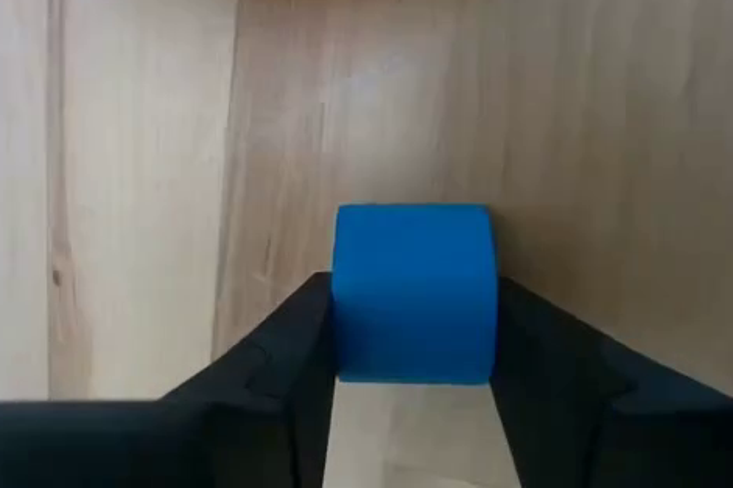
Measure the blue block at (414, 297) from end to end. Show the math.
True size ≈ 3.4 cm
Opposite edges: (414, 205), (414, 383)
Size in the image = 383 − 205 = 178 px
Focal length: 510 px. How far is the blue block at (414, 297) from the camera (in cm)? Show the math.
Distance = focal length × true size ÷ size in the image = 510 × 3.4 ÷ 178 = 9.7 cm
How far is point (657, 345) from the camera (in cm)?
10.3
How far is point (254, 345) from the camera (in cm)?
7.1
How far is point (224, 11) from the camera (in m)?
0.107
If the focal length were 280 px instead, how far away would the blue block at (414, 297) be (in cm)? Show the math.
Distance = focal length × true size ÷ size in the image = 280 × 3.4 ÷ 178 = 5.3 cm
